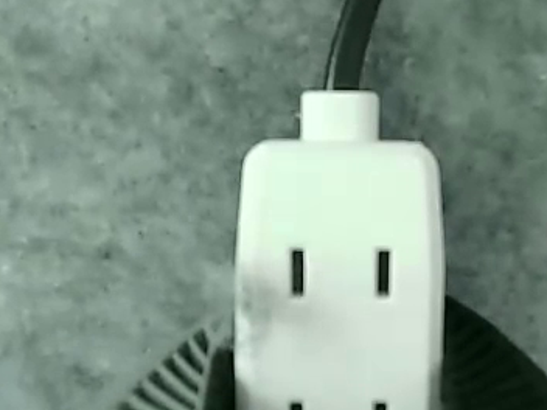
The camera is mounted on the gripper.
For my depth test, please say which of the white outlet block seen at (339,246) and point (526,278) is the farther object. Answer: Point (526,278).
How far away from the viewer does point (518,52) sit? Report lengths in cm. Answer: 11.5 cm.
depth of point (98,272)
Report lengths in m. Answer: 0.124 m.
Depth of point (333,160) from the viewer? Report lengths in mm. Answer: 95 mm.
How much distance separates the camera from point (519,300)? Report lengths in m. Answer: 0.127 m.
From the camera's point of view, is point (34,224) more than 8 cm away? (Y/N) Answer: Y.
